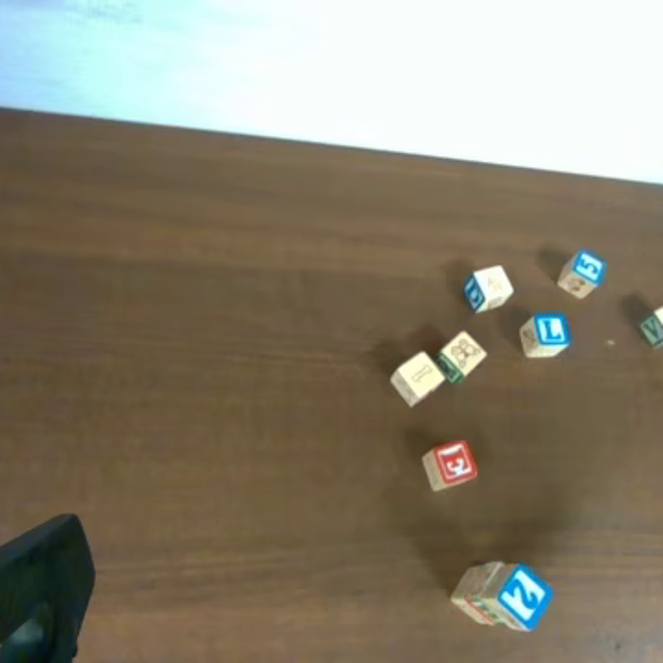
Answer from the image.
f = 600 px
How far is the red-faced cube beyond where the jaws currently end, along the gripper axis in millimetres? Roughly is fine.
305 mm.
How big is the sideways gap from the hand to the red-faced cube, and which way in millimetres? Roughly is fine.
48 mm right.
